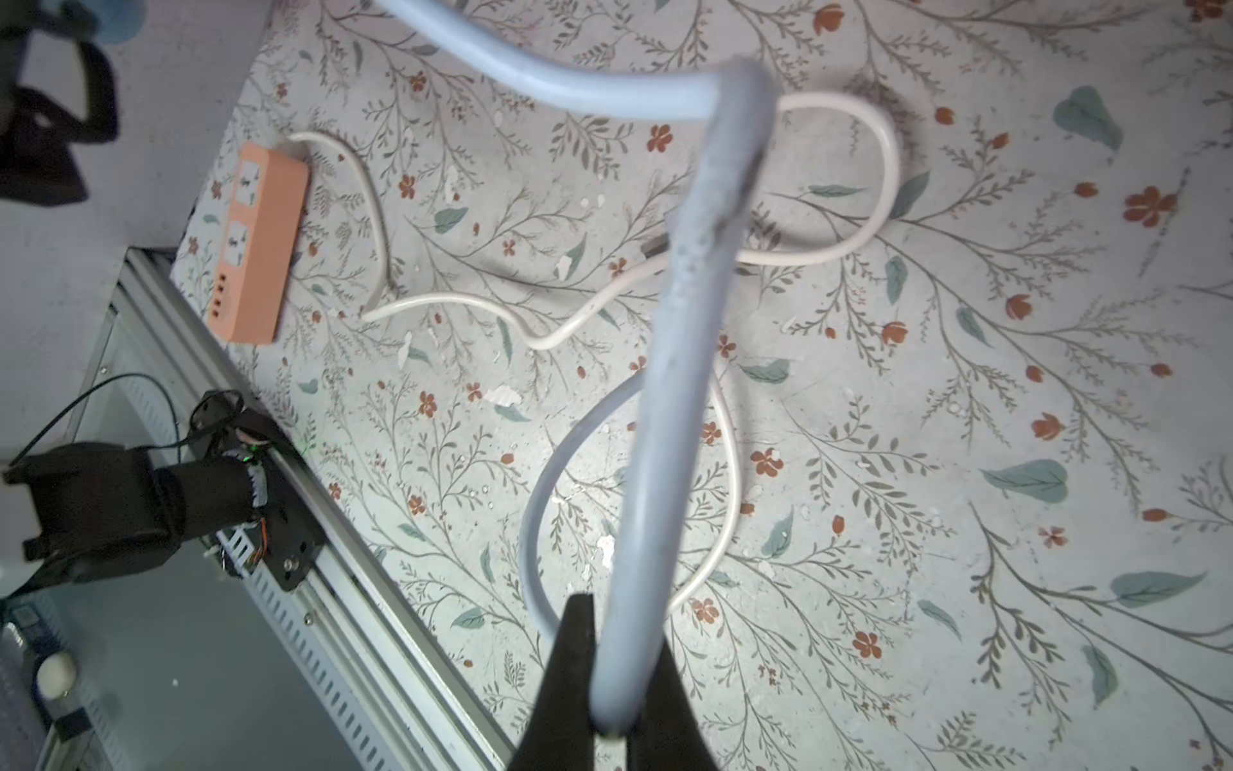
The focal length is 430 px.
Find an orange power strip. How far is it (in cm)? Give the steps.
Pixel: (271, 178)
Endpoints: (238, 341), (277, 151)
Size in pixels = √((277 − 238)² + (341 − 151)²) = 194 px
True size ≈ 15.7 cm
Distance = focal length × true size / size in pixels = 430 × 15.7 / 194 = 34.8 cm
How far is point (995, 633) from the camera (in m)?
0.220
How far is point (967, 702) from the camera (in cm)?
22.4
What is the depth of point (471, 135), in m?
0.327
